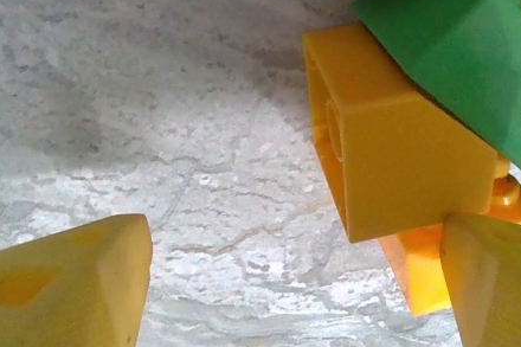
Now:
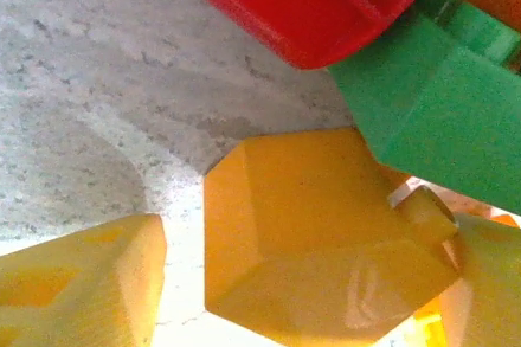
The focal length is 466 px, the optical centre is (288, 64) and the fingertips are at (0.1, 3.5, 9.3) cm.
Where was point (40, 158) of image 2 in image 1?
[110, 79]
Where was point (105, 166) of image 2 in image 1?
[167, 90]
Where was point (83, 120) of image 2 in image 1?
[152, 44]
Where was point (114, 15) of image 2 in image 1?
out of view
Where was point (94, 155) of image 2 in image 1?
[158, 79]
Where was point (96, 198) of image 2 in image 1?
[156, 121]
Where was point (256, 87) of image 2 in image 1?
[308, 20]
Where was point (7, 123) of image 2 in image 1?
[84, 44]
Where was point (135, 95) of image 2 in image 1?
[201, 22]
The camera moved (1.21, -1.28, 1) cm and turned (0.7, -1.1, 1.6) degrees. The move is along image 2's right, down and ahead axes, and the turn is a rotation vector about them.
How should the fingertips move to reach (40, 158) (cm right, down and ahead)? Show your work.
Match in image 1: (110, 79)
Lens distortion: small
Corrected for the turn = (110, 79) rotated by (-0.7, 1.1, -1.6) degrees = (121, 89)
Shift in x = 121 - 40 = 81 px
Pixels from centre = 121 - 288 = -167 px
Depth = (focal length * move right - pixels from centre * move ahead) / shift = (466 * 1.21 - (-167) * 1) / 81 = (563.86 - (-167)) / 81 = 730.86 / 81 = 9.0 cm
Right of the camera = (x - centre x) * depth / focal length = (40 - 288) * 9.0 / 466 = -4.8 cm
Down from the camera = (y - centre y) * depth / focal length = (158 - 64) * 9.0 / 466 = 1.8 cm
From the fingertips = (right, down, depth) - fingertips = (-4.8, 1.8, 9.0) - (0.1, 3.5, 9.3) = (-4.9, -1.7, -0.3) cm
Would closing now pinch that exact spot? maybe
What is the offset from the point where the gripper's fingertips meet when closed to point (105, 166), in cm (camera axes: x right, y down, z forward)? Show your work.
Match in image 1: (167, 90)
Lens distortion: small
Corrected for the turn = (167, 90) rotated by (-0.7, 1.1, -1.6) degrees = (177, 99)
Shift in x = 177 - 105 = 72 px
Pixels from centre = 177 - 288 = -111 px
Depth = (focal length * move right - pixels from centre * move ahead) / shift = (466 * 1.21 - (-111) * 1) / 72 = (563.86 - (-111)) / 72 = 674.86 / 72 = 9.4 cm
Right of the camera = (x - centre x) * depth / focal length = (105 - 288) * 9.4 / 466 = -3.7 cm
Down from the camera = (y - centre y) * depth / focal length = (166 - 64) * 9.4 / 466 = 2.1 cm
From the fingertips = (right, down, depth) - fingertips = (-3.7, 2.1, 9.4) - (0.1, 3.5, 9.3) = (-3.8, -1.4, 0.1) cm
Would closing now pinch that exact spot? maybe
